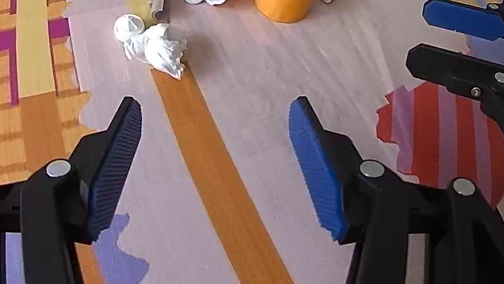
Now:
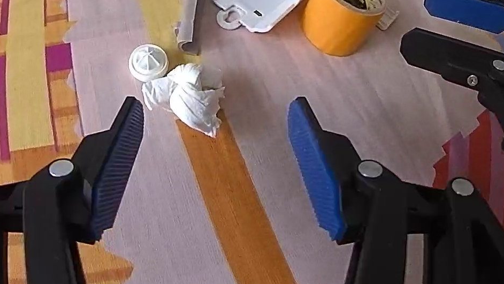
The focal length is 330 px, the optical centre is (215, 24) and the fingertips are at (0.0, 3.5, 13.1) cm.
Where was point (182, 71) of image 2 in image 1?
[154, 28]
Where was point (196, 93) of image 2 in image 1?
[163, 42]
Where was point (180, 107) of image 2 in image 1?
[152, 56]
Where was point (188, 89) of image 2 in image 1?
[158, 41]
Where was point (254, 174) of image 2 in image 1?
[213, 109]
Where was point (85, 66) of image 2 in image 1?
[80, 33]
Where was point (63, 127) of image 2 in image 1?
[63, 77]
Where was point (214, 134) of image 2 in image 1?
[179, 76]
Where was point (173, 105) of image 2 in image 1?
[148, 56]
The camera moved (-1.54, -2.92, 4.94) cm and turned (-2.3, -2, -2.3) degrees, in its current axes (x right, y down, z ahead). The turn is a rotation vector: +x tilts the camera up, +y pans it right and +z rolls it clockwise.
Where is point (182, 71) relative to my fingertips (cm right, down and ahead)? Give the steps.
In image 1: (154, 28)
Lens distortion: small
Without the rotation = (154, 28) rotated by (2.3, 2, 2.3) degrees = (166, 13)
Shift in y = 13 − 71 = -58 px
Pixels from centre = 13 − 24 = -11 px
Depth = (focal length × move down − pixels from centre × move ahead) ÷ shift = (330 × (-2.92) − (-11) × 4.94) ÷ (-58) = (-963.6 − (-54.34)) ÷ (-58) = -909.26 ÷ (-58) = 15.7 cm
Right of the camera = (x − centre x) × depth ÷ focal length = (182 − 215) × 15.7 ÷ 330 = -1.6 cm
Down from the camera = (y − centre y) × depth ÷ focal length = (71 − 24) × 15.7 ÷ 330 = 2.2 cm
Offset = (right, down, depth) − fingertips = (-1.6, 2.2, 15.7) − (0.0, 3.5, 13.1) = (-1.6, -1.3, 2.6) cm
Would the fingertips close on that exact spot? no
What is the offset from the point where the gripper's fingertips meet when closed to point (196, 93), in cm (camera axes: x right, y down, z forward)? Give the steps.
In image 1: (163, 42)
Lens distortion: small
Without the rotation = (163, 42) rotated by (2.3, 2, 2.3) degrees = (174, 27)
Shift in y = 27 − 93 = -66 px
Pixels from centre = 27 − 24 = 3 px
Depth = (focal length × move down − pixels from centre × move ahead) ÷ shift = (330 × (-2.92) − 3 × 4.94) ÷ (-66) = (-963.6 − 14.82) ÷ (-66) = -978.42 ÷ (-66) = 14.8 cm
Right of the camera = (x − centre x) × depth ÷ focal length = (196 − 215) × 14.8 ÷ 330 = -0.9 cm
Down from the camera = (y − centre y) × depth ÷ focal length = (93 − 24) × 14.8 ÷ 330 = 3.1 cm
Offset = (right, down, depth) − fingertips = (-0.9, 3.1, 14.8) − (0.0, 3.5, 13.1) = (-0.9, -0.4, 1.7) cm
Would the fingertips close on that exact spot? no
